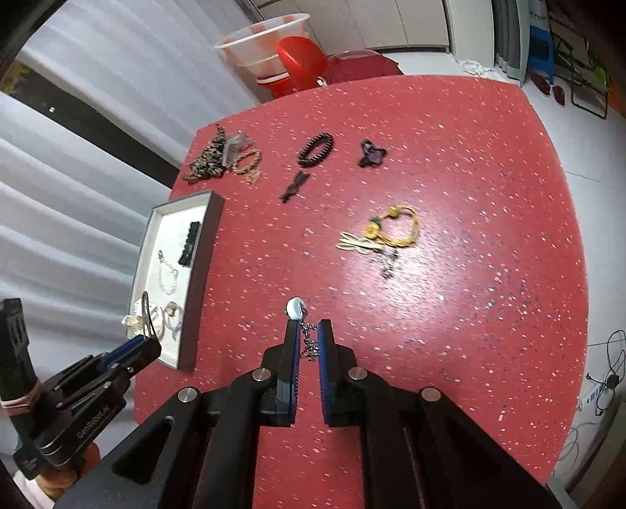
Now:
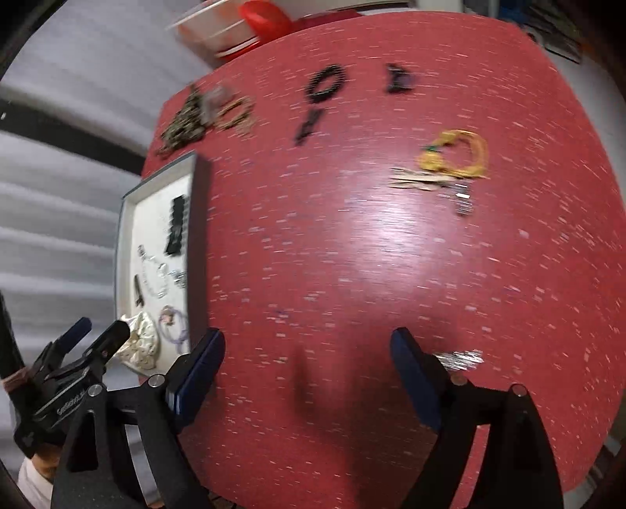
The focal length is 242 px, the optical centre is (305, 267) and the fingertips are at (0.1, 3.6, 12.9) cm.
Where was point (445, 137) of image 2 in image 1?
[390, 212]
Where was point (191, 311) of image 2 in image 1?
[187, 310]
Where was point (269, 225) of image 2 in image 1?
[251, 260]
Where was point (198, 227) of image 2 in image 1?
[204, 250]
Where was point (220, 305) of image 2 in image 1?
[209, 310]
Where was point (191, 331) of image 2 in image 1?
[184, 324]
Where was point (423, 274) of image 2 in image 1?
[345, 316]
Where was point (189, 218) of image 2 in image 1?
[199, 241]
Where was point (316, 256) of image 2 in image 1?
[276, 288]
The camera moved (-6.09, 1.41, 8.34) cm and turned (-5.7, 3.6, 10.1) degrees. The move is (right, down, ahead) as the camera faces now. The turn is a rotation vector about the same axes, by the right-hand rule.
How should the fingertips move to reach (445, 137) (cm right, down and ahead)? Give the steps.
Match in image 1: (390, 212)
Lens distortion: too large to triangulate
Depth ≈ 17.1 cm
Right of the camera ≈ 12.9 cm
Down from the camera ≈ -12.0 cm
From the fingertips = (right, down, depth) - fingertips = (12.9, -12.0, 17.1) - (0.1, 3.6, 12.9) = (12.8, -15.6, 4.2) cm
Between the fingers? no
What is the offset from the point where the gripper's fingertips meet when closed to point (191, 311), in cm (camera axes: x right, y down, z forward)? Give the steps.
Match in image 1: (187, 310)
Lens distortion: too large to triangulate
Depth ≈ 23.5 cm
Right of the camera ≈ -12.1 cm
Down from the camera ≈ 4.7 cm
From the fingertips = (right, down, depth) - fingertips = (-12.1, 4.7, 23.5) - (0.1, 3.6, 12.9) = (-12.2, 1.1, 10.6) cm
Between the fingers? no
